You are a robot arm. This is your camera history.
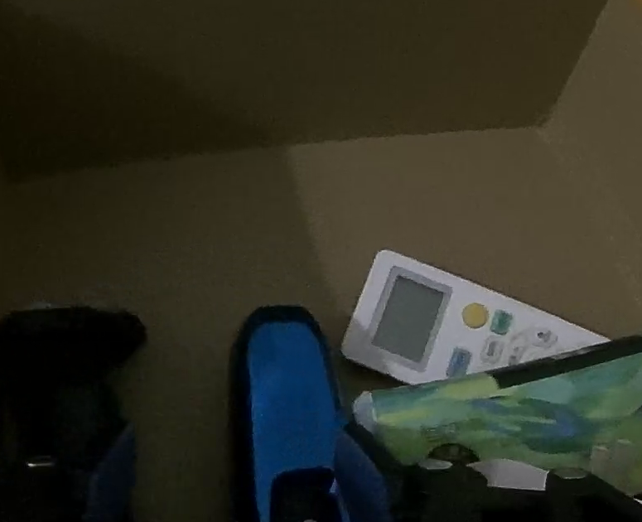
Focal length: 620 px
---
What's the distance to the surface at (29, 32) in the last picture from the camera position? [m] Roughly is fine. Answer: 0.19
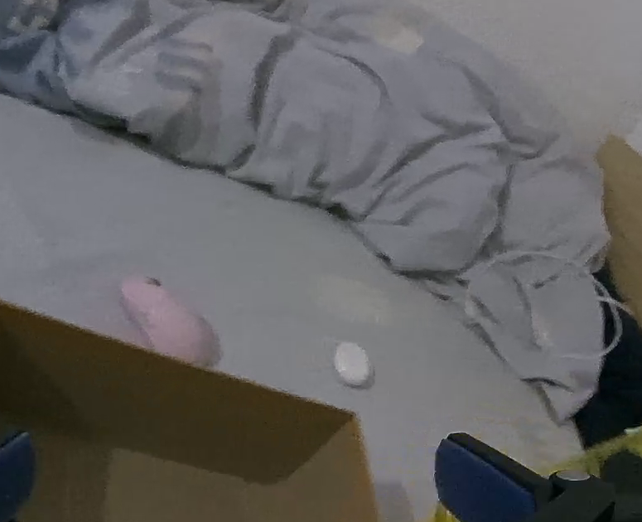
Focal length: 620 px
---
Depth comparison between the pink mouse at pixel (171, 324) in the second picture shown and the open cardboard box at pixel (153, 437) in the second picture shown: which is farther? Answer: pink mouse
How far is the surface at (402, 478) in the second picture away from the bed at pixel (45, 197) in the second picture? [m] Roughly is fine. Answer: 0.49
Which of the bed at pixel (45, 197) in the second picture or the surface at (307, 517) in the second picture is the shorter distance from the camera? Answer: surface at (307, 517) in the second picture
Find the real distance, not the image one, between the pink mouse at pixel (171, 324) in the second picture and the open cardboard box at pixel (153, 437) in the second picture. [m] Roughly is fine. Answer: 0.14
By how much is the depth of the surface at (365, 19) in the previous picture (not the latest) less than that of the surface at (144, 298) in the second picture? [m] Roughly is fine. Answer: 0.33
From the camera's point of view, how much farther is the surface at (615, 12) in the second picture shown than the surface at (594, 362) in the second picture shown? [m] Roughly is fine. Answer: 0.38
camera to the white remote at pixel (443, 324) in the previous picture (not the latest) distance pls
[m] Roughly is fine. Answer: 0.23
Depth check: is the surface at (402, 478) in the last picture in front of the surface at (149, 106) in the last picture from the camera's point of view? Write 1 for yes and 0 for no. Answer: 1
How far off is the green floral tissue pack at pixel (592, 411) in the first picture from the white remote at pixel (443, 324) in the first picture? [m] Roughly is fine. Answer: 0.08
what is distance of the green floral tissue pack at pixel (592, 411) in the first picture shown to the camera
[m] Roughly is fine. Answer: 0.16
